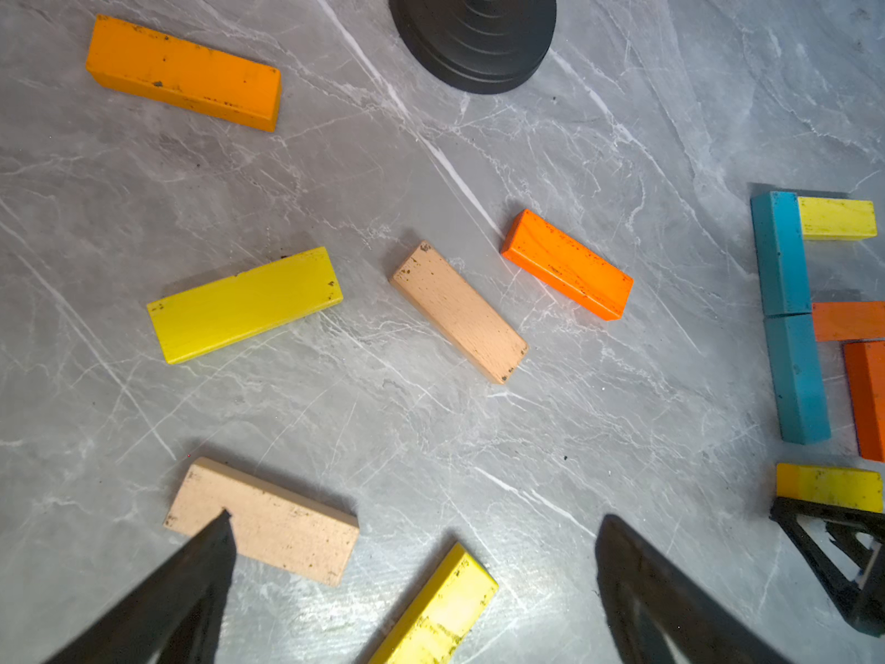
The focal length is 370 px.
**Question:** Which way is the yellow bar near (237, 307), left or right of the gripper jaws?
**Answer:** left

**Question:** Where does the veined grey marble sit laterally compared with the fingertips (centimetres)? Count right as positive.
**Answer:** -17.0

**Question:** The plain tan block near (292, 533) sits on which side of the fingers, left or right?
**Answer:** left

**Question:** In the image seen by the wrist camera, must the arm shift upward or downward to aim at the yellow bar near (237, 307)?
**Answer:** up

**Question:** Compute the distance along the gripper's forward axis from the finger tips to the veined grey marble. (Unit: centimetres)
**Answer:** 13.2

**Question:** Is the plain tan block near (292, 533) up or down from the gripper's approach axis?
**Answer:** down

